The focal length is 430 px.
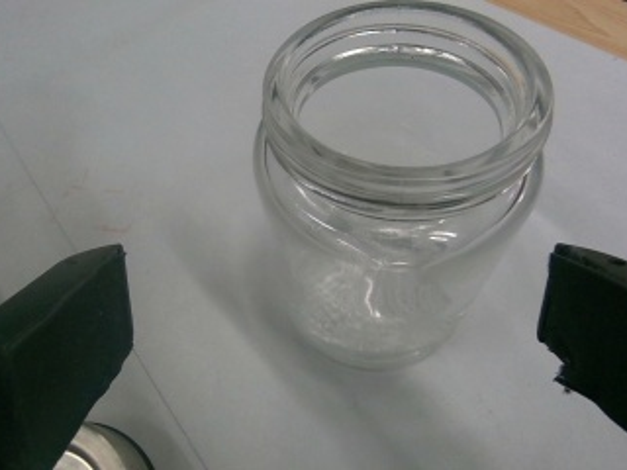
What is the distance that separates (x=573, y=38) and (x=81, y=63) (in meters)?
0.310

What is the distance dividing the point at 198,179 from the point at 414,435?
0.494ft

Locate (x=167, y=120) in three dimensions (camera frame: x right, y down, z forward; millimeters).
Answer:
(-83, -65, 239)

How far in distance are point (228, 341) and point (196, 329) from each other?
0.014 metres

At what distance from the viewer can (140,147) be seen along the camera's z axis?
0.750 feet

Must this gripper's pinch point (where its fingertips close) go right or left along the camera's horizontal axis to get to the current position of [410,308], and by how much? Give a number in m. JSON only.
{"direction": "right", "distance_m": 0.034}

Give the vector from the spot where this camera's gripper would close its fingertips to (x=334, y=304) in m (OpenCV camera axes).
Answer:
(0.004, 0.022, 0.061)

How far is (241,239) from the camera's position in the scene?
0.194 meters

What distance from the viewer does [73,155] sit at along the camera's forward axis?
228 mm

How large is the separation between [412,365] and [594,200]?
11.6cm

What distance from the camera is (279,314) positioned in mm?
173

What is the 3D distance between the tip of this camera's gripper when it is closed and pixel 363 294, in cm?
6.5

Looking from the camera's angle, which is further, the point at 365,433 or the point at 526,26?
the point at 526,26

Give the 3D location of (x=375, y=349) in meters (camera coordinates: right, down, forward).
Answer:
(0.023, 0.044, 0.163)

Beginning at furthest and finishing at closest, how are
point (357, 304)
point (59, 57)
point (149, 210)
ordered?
1. point (59, 57)
2. point (149, 210)
3. point (357, 304)

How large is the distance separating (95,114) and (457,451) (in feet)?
0.817

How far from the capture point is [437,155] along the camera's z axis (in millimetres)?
218

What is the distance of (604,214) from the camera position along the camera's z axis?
192 mm

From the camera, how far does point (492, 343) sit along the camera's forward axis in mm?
163

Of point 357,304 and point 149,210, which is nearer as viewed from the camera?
point 357,304

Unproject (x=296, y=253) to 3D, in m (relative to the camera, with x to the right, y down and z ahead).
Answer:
(-0.007, 0.008, 0.185)

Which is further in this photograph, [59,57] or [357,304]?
[59,57]

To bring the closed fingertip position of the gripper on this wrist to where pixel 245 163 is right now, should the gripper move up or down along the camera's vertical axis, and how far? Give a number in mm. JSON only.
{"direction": "up", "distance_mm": 43}

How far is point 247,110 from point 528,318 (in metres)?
0.175

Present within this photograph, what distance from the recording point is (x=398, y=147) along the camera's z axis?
222mm

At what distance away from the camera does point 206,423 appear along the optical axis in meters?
0.151

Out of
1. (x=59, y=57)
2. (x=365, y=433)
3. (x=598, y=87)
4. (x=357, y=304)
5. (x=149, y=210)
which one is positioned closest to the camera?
(x=365, y=433)
